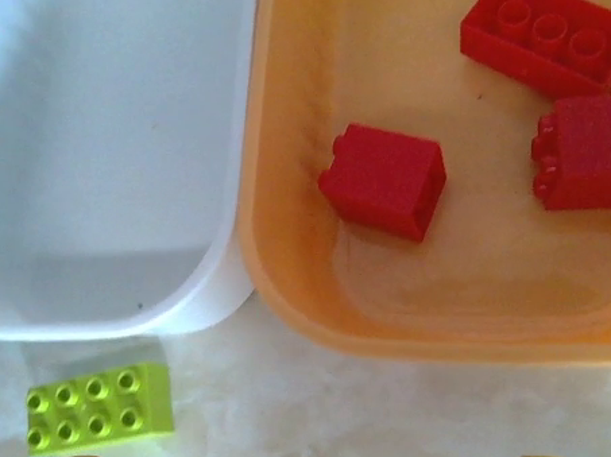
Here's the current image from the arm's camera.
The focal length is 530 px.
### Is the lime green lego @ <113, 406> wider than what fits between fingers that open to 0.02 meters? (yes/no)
Yes

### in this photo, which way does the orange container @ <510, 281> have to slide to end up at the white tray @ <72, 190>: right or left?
left

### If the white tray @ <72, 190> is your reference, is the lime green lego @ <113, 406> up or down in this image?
down

